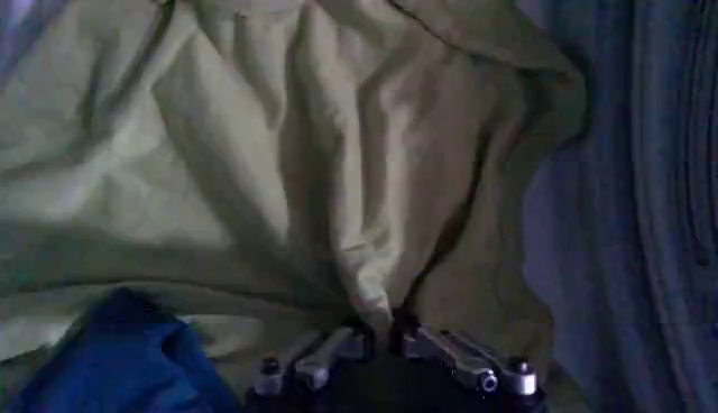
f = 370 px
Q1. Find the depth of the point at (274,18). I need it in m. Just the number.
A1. 0.17

